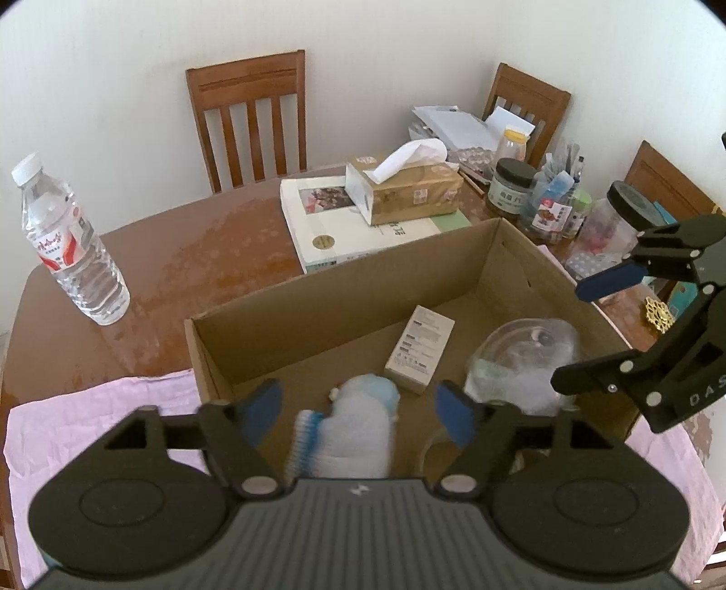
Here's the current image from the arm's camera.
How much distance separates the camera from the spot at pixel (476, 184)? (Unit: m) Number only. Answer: 0.548
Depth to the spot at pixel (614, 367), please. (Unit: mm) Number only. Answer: 124
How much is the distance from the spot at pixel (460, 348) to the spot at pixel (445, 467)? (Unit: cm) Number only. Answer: 12.3
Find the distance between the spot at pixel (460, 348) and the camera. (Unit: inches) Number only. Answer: 12.9
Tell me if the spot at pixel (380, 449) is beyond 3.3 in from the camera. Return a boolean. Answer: true
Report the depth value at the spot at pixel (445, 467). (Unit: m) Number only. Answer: 0.251
